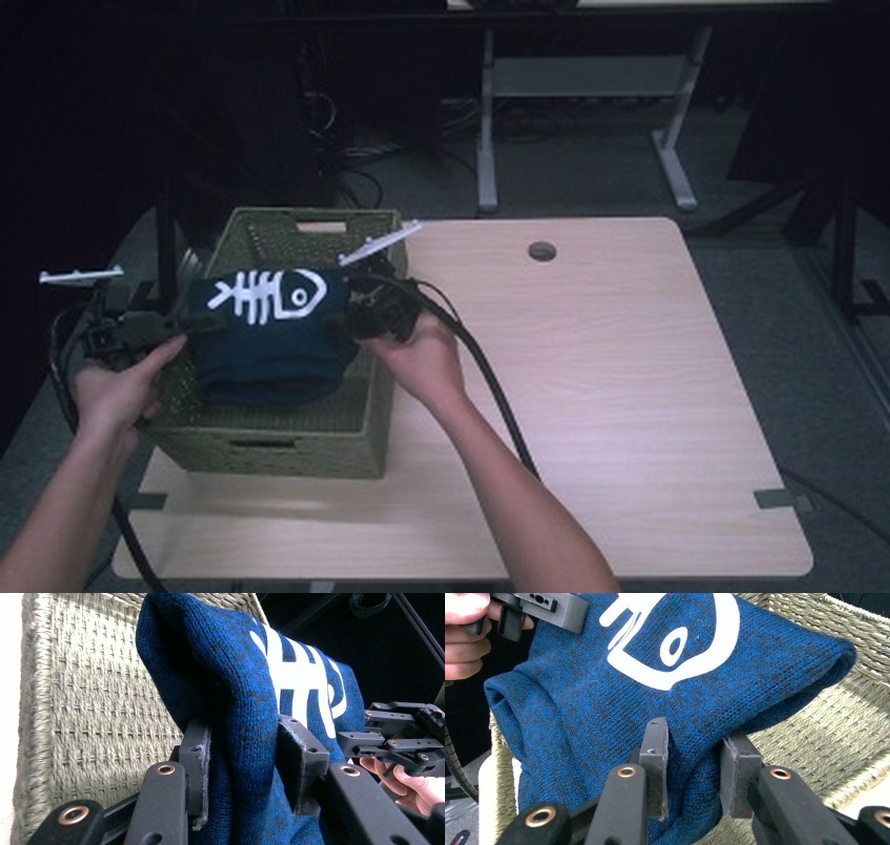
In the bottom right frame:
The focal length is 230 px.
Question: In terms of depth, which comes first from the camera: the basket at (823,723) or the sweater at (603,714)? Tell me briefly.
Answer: Depth-wise, of the basket at (823,723) and the sweater at (603,714), the nearer is the sweater.

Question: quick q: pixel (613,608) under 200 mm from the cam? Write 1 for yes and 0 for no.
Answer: 1

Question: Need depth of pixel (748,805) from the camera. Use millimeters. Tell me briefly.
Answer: In camera coordinates, pixel (748,805) has a depth of 75 mm.

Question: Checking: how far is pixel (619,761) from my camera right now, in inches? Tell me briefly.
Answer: The distance from the camera to pixel (619,761) is 4.2 in.

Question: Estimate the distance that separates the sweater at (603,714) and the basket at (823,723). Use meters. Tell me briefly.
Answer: The distance from the sweater at (603,714) to the basket at (823,723) is 0.247 m.

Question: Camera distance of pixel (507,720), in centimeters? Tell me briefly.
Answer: The distance between the lens and pixel (507,720) is 16.1 cm.

